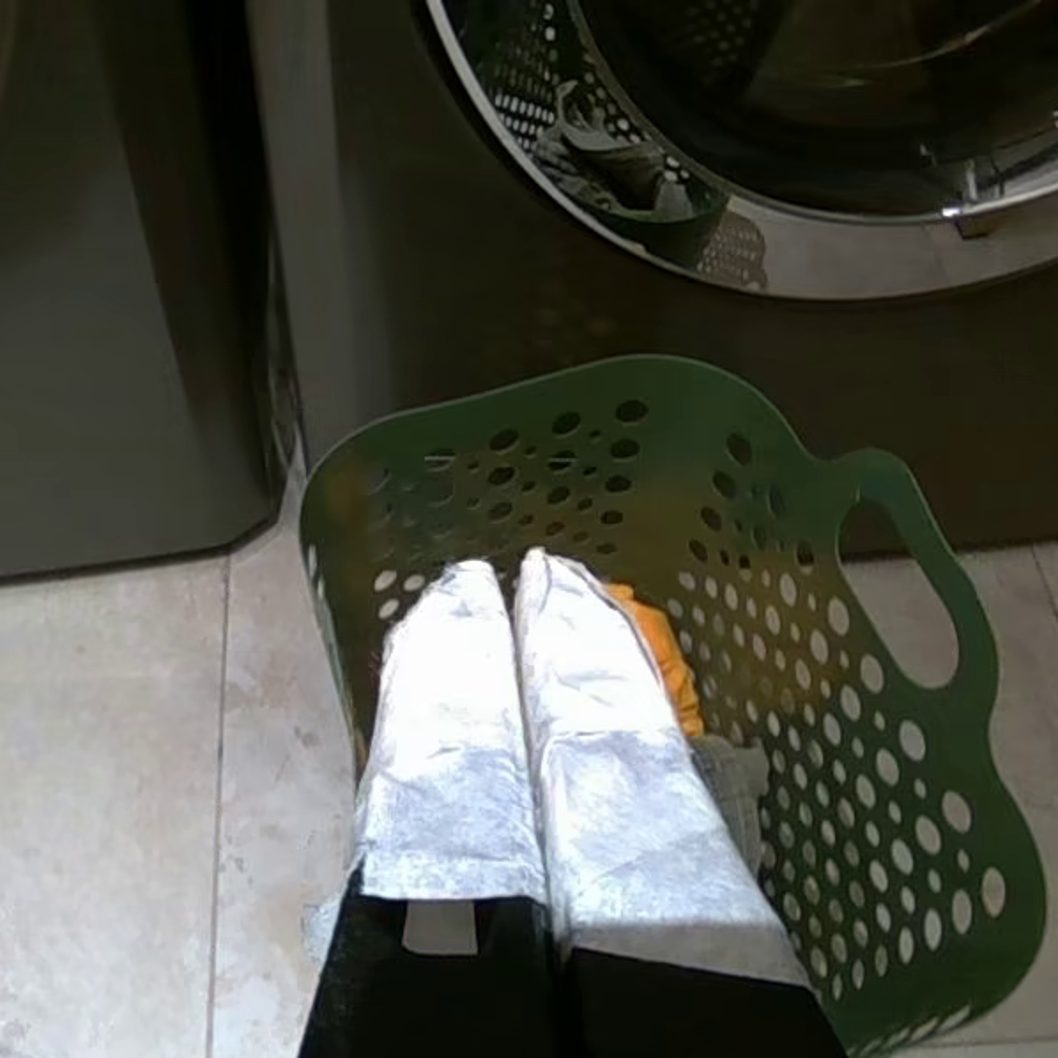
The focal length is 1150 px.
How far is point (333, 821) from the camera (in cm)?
82.6
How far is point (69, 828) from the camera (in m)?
0.822
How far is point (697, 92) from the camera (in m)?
0.567
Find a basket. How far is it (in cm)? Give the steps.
Pixel: (834, 708)
Edges: (377, 423), (1044, 875)
Size in pixels = √((1044 - 377)² + (875 - 423)²) = 806 px
Actual size ≈ 38.9 cm
Distance from the camera = focal length · actual size / size in pixels = 1150 · 38.9 / 806 = 55.5 cm
